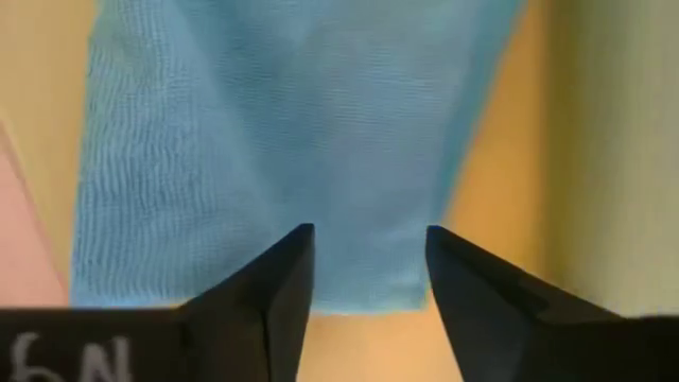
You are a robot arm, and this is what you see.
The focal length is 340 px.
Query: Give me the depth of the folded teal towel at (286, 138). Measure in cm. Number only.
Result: 14.2
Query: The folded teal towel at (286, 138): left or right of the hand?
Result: left
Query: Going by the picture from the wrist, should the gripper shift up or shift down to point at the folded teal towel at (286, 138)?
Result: up
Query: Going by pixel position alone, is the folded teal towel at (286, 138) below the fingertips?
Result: no
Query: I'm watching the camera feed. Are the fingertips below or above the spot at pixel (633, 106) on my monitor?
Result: below
